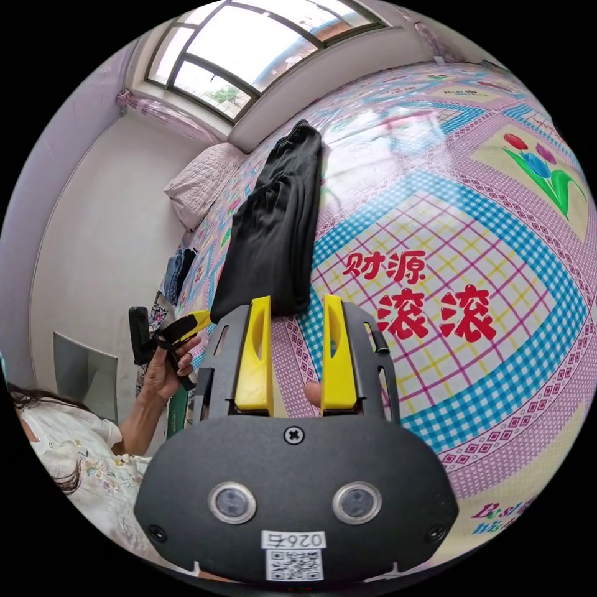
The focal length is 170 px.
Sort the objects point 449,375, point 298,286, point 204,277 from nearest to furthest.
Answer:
point 449,375 → point 298,286 → point 204,277

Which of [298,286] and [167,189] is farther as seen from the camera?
[167,189]

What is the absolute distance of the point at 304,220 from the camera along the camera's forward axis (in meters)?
0.24

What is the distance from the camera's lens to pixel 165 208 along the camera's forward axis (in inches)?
60.45

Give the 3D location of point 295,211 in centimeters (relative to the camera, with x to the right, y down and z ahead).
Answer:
(-0.4, -14.5, 25.2)

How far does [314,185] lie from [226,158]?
190.2cm

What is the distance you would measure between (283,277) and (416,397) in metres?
0.19

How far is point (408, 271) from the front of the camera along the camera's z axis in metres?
0.14

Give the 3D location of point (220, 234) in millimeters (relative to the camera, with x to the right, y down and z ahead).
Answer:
(-329, -298, 674)

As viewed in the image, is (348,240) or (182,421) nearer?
(348,240)

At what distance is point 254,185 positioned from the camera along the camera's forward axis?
62.1 cm

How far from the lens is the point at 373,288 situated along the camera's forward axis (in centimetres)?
16.3

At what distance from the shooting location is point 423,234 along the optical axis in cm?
13.8

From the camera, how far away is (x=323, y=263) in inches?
8.67

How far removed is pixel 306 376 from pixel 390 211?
212 millimetres

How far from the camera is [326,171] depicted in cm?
29.2

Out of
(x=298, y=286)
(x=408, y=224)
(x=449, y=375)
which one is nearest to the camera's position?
(x=449, y=375)

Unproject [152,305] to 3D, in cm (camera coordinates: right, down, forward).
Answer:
(-181.7, 1.2, 176.1)

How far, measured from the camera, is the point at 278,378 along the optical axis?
0.21 m

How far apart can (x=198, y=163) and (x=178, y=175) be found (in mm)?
236

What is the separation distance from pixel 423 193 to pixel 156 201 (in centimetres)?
244.7

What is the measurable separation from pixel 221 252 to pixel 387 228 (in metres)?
0.55
